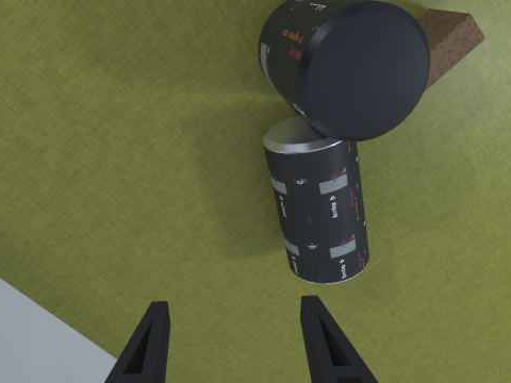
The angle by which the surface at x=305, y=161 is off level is 22 deg.
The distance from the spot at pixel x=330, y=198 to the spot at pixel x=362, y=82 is 10.1 centimetres.
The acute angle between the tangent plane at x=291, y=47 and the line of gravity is 0 deg.
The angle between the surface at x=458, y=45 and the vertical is 90 deg.
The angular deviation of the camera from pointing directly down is 28 deg.
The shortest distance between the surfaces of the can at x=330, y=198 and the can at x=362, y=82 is 1.1 centimetres.
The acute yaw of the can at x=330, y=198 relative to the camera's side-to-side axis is 78 deg.
